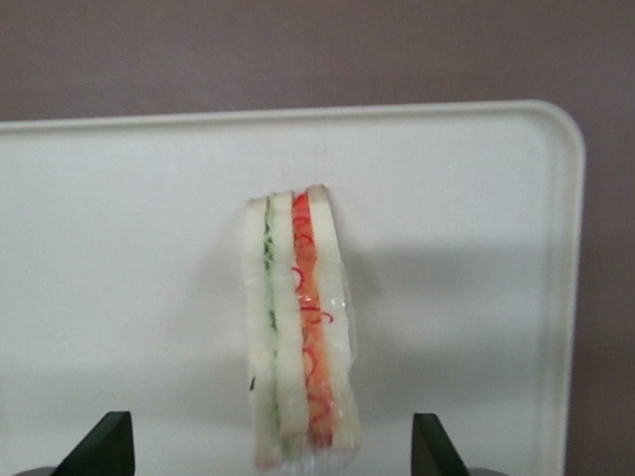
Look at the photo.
Between the spot at pixel (119, 422) and the spot at pixel (217, 408), the one that comes first in depth is the spot at pixel (119, 422).
From the spot at pixel (599, 435) to the spot at pixel (119, 422) it is 31.0 centimetres.
The spot at pixel (184, 198) is at a depth of 28.5 centimetres.
The camera is separated from the spot at pixel (599, 435) by 31.1 centimetres.
The straight-line distance between the spot at pixel (454, 420) and the spot at pixel (184, 198) is 22.1 centimetres.
The distance from the camera to the spot at pixel (454, 420) comes out to 30.7 centimetres.
